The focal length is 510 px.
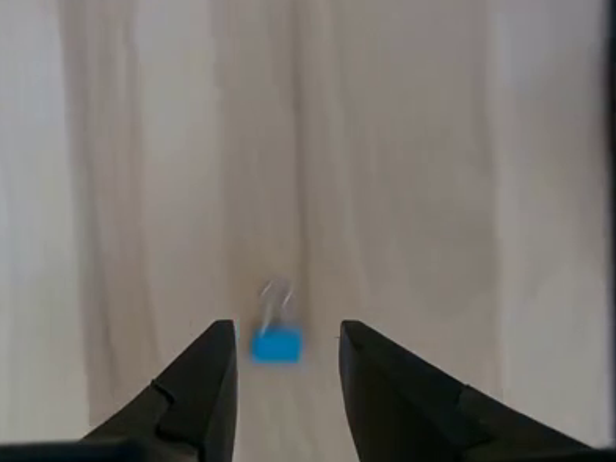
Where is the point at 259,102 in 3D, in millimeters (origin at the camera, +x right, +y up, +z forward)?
(-16, 40, 160)

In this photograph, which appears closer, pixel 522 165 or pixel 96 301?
pixel 96 301

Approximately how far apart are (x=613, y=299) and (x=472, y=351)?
5.5cm

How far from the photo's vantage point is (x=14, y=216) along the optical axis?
140 millimetres

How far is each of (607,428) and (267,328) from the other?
12.4 centimetres

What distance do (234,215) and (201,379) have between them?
0.086m

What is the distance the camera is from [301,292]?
0.524 ft

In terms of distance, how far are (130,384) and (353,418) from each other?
0.261 feet

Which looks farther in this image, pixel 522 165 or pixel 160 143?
pixel 522 165

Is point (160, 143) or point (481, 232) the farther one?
point (481, 232)

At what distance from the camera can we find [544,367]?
0.179 m

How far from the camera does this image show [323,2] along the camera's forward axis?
16.5 cm

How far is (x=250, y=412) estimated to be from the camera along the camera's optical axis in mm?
155

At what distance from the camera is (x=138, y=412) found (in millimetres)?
64

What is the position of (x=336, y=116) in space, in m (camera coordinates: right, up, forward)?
(0.008, 0.036, 0.166)

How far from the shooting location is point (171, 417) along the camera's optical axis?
0.206ft

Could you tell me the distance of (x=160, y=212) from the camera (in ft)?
0.495
